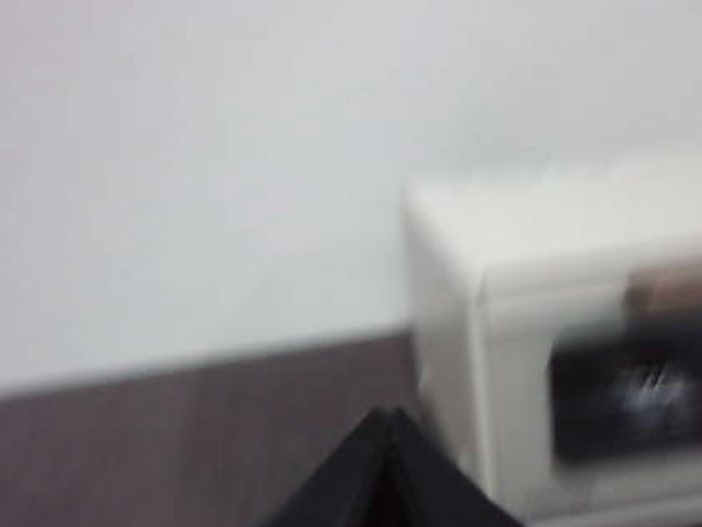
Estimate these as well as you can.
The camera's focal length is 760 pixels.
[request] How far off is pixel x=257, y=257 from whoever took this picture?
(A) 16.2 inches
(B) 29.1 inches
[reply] (B)
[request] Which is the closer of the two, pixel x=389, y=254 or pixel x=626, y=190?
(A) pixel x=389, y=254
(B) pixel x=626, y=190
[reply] (B)
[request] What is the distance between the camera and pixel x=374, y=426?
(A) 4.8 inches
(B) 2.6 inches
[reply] (A)
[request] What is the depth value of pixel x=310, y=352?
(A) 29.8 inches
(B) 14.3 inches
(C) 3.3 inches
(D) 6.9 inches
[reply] (A)
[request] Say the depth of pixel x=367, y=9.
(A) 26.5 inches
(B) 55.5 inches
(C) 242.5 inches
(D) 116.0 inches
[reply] (A)
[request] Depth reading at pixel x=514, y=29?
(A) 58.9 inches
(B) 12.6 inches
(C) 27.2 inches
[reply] (C)
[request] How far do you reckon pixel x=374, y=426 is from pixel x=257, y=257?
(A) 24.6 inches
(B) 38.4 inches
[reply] (A)
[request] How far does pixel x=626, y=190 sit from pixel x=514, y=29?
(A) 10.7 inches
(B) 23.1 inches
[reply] (A)
